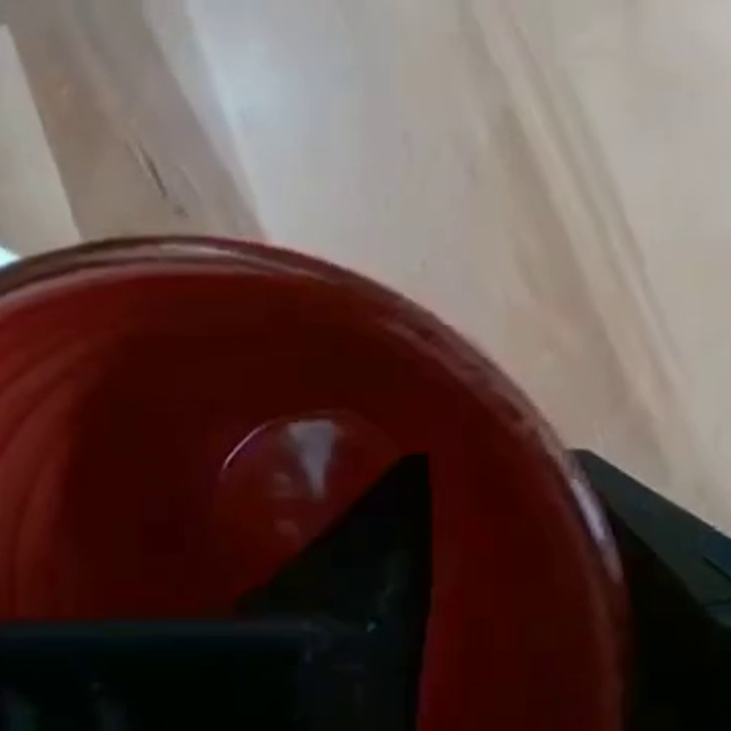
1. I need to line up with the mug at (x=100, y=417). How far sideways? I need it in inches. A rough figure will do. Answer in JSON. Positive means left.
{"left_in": 3}
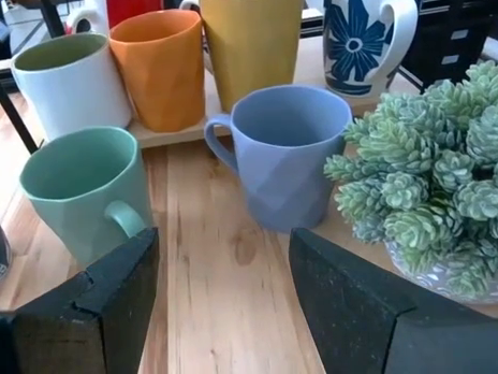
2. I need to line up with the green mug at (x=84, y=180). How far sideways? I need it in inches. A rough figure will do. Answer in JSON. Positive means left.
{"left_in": 4}
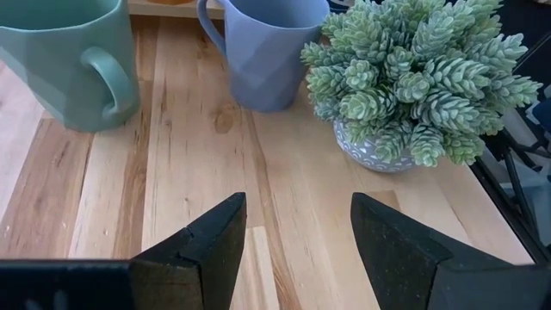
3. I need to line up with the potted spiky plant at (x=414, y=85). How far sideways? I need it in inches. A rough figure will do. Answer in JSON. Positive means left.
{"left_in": -3}
